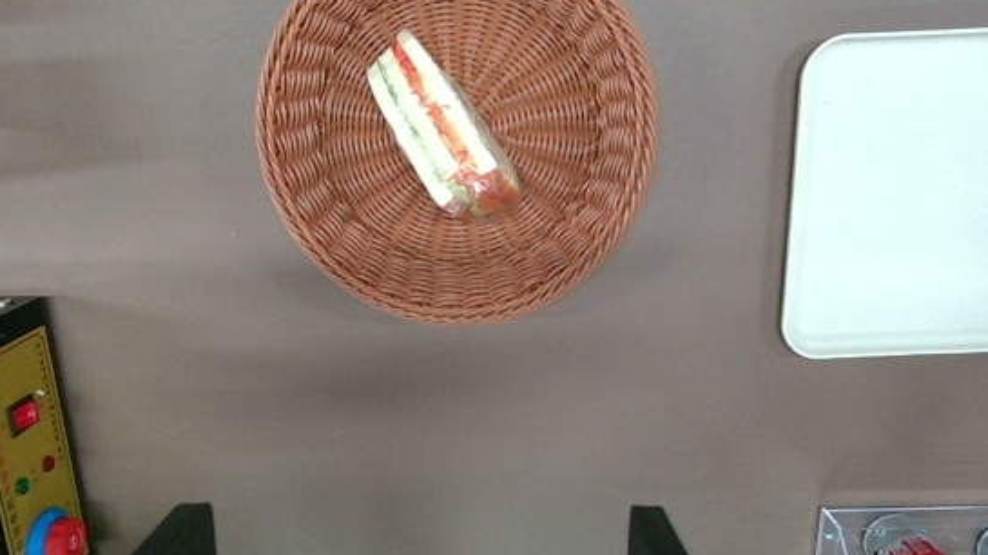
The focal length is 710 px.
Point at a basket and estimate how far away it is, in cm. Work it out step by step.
Position in the image: (524, 26)
Opposite edges: (258, 118), (655, 118)
Apparent size = 655 − 258 = 397 px
Physical size ≈ 28.8 cm
Depth = focal length × physical size / apparent size = 710 × 28.8 / 397 = 51.5 cm
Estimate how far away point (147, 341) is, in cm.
62.1
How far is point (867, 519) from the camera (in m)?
0.66
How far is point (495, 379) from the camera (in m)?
0.63
